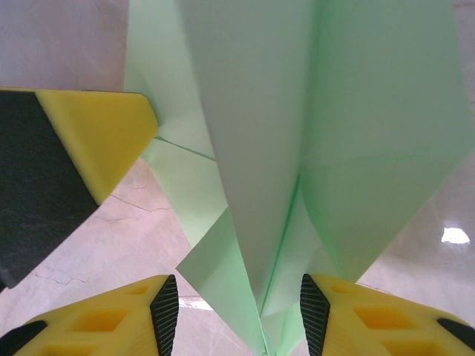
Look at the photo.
1. Distance, please: fingertips to the bright glare at pixel [454, 235]. A rough figure will do.
roughly 3 in
